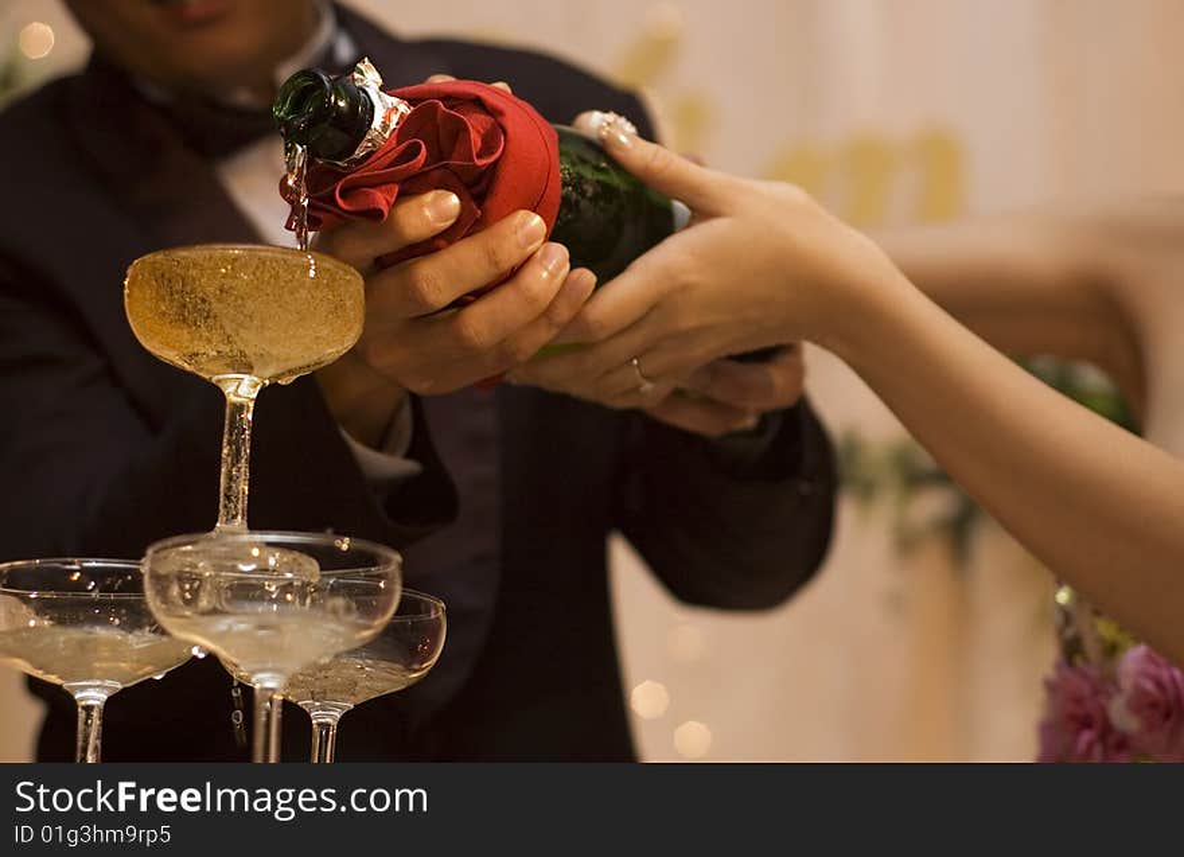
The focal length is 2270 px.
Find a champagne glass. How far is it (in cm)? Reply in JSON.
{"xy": [242, 328], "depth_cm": 83.1}
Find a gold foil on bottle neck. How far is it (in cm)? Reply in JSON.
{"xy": [382, 110], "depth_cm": 86.5}
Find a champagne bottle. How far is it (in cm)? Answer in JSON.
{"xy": [587, 170], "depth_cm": 100.3}
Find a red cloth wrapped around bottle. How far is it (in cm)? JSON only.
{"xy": [450, 159], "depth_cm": 89.2}
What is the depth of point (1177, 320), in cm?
115.5
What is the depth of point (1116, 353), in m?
1.223
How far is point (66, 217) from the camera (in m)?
1.297
